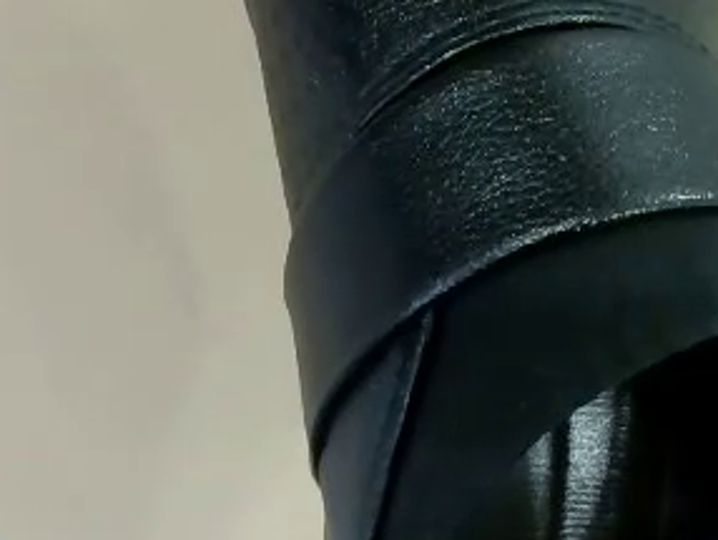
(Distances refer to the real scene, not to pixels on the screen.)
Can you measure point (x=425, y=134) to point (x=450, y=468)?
Going straight from point (x=425, y=134) to point (x=450, y=468) covers 36 mm.
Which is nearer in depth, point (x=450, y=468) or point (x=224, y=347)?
Between point (x=450, y=468) and point (x=224, y=347), the one closer to the camera is point (x=450, y=468).
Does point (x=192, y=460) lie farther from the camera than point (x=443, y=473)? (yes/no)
Yes.
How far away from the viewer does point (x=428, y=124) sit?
Looking through the camera, point (x=428, y=124) is about 98 mm away.
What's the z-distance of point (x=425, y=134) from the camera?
The distance from the camera to point (x=425, y=134) comes out to 98 mm.
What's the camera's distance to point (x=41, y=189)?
From where the picture was taken, point (x=41, y=189) is about 277 mm away.
